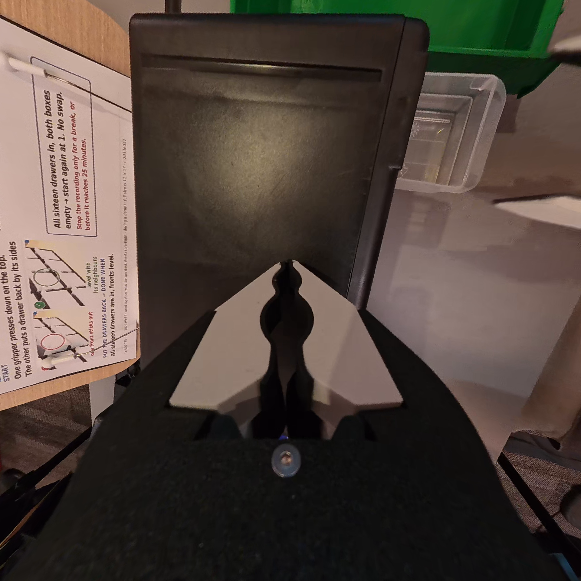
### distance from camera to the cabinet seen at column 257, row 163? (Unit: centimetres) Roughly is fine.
It's roughly 14 centimetres from the lens.

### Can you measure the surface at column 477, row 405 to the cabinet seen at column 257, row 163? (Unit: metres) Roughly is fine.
The distance is about 0.46 metres.

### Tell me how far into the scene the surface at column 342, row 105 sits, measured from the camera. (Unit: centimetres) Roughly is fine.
Approximately 13 centimetres.

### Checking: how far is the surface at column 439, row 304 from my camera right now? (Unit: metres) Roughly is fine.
It's roughly 0.35 metres from the lens.

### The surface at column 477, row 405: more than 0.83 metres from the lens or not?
no

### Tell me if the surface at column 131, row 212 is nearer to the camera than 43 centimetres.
yes

